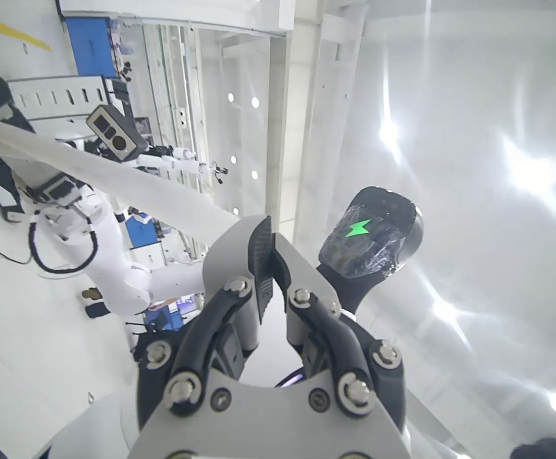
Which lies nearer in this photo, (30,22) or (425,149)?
(30,22)

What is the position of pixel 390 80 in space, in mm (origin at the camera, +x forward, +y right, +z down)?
(4548, 2181, -2900)

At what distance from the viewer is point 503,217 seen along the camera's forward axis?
3.125m

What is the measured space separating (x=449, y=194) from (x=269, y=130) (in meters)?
5.239

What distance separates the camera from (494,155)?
3.138 meters

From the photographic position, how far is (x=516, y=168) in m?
2.913

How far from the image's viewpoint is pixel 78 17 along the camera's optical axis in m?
4.270

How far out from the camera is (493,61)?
115.90 inches

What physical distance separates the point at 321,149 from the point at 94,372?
6.752 m

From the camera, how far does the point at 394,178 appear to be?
15.464 feet

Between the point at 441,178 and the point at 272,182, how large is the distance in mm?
4954

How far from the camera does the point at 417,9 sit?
382.0 cm

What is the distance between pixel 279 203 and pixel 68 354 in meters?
6.327

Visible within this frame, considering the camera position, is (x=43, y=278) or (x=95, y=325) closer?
(x=43, y=278)

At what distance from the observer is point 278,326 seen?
0.388 m

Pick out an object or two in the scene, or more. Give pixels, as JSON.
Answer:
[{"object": "tape strip", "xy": [79, 160]}]

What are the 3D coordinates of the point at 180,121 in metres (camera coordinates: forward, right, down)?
(7.113, -3.000, -3.356)

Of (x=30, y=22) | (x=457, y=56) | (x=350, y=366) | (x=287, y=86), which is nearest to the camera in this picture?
(x=350, y=366)
